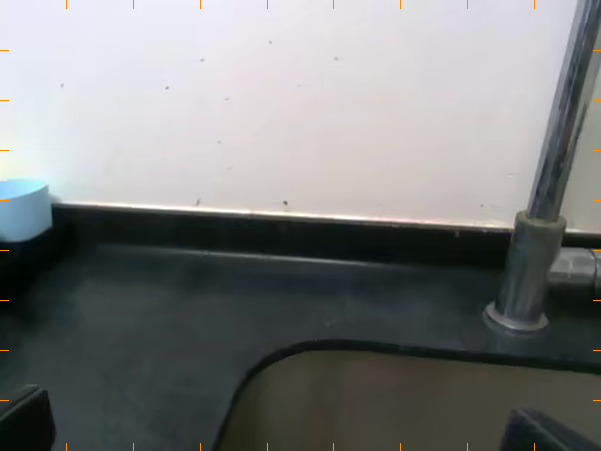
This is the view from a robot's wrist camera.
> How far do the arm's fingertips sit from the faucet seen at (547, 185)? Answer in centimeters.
Around 32.3 cm.
